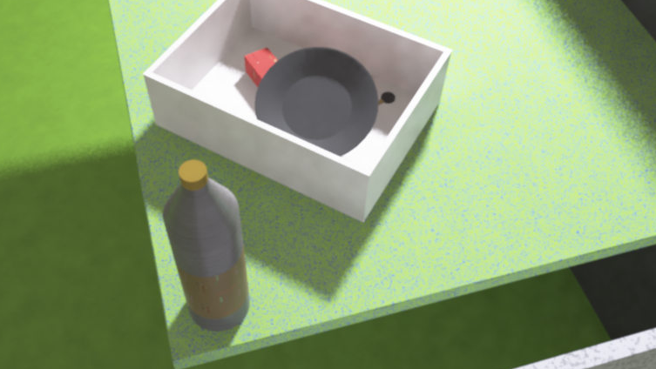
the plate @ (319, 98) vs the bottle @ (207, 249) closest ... bottle
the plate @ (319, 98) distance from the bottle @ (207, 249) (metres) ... 0.43
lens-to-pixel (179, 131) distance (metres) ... 1.18
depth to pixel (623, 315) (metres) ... 1.68
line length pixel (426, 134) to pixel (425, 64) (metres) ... 0.12
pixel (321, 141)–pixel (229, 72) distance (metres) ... 0.26
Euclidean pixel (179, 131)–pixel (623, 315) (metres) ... 1.14
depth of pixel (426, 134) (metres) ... 1.21
